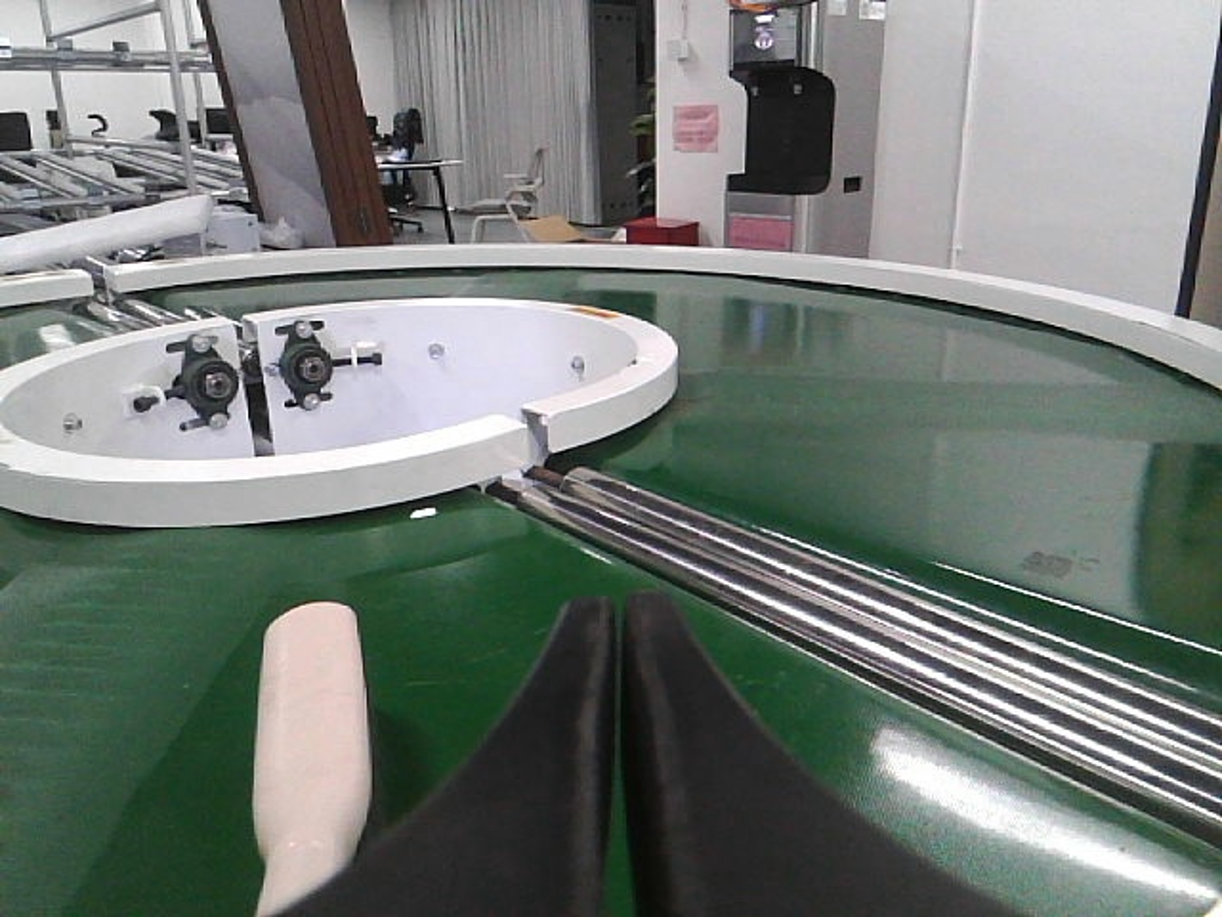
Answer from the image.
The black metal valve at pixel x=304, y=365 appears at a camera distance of 1102 mm.
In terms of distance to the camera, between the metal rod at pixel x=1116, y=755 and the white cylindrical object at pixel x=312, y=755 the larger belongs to the metal rod.
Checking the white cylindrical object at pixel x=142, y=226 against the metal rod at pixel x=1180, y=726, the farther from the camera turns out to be the white cylindrical object.
